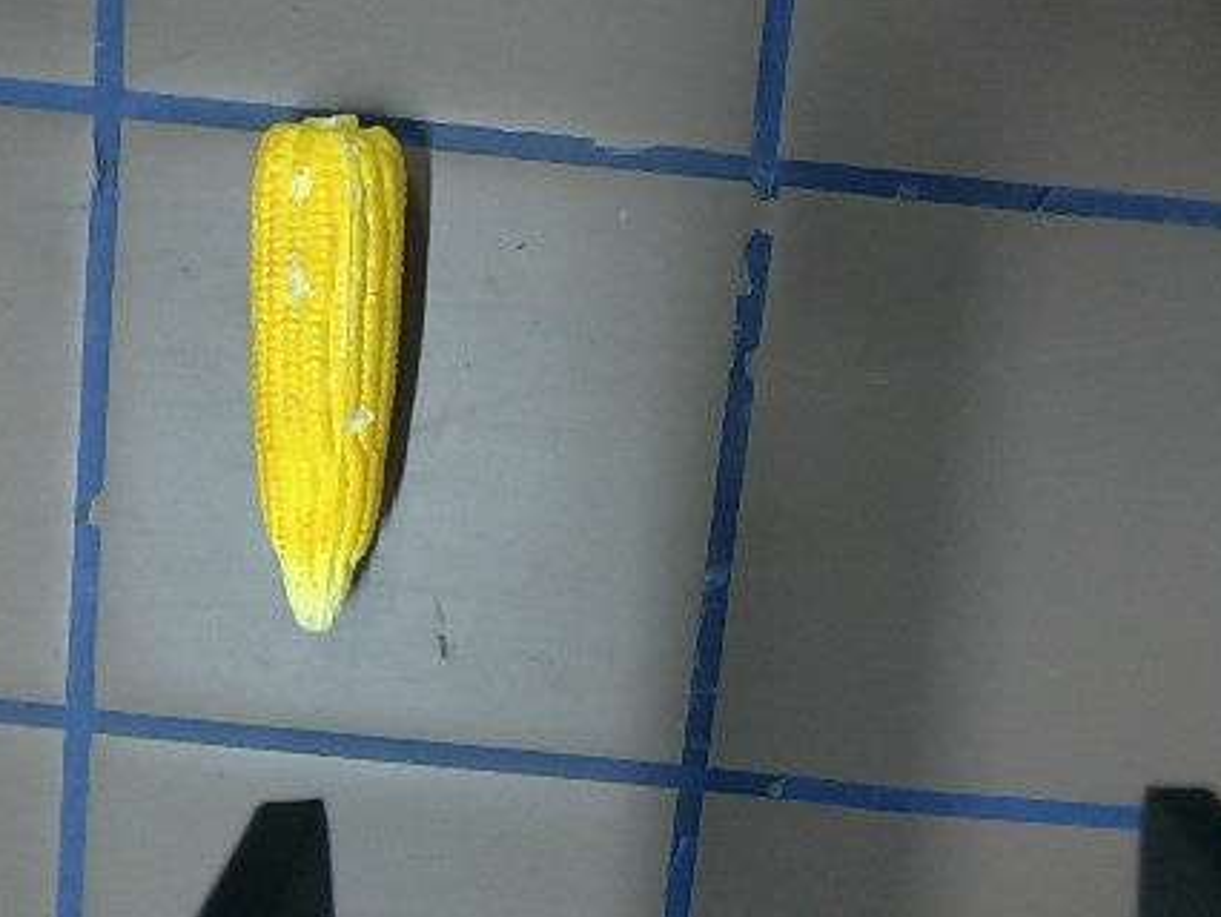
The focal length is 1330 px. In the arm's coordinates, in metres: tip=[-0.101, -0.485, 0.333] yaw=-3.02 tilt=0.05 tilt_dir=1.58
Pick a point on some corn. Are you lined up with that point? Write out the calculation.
Corn: at (331, 173)
Spot straight below the gripper: (659, 361)
Offset right in the image ~ -0.110 m
Offset up in the image ~ 0.072 m
Image right, in the arm's axes = (cos(yaw), sin(yaw)) = (cos(-3.02), sin(-3.02)) = (-0.993, -0.121)
Image up, in the arm's axes = (-sin(yaw), cos(yaw)) = (0.121, -0.993)
Move = offset right * image right + offset up * image up = -0.110 * (-0.993, -0.121) + 0.072 * (0.121, -0.993) = (0.118, -0.058) m
Goal = tip + move = (-0.101, -0.485) + (0.118, -0.058) = (0.017, -0.543) m
Distance to move = sqrt(0.118**2 + (-0.058)**2) = 0.131 m
Lined up (within 0.02 m)? 0.131 >= 0.02, so no
